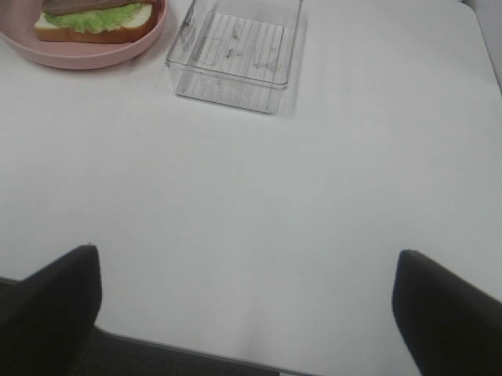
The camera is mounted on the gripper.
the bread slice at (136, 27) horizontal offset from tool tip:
Left: 12.8 cm
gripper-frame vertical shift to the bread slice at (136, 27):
Up: 6.7 cm
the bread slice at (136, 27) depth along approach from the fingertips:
40.5 cm
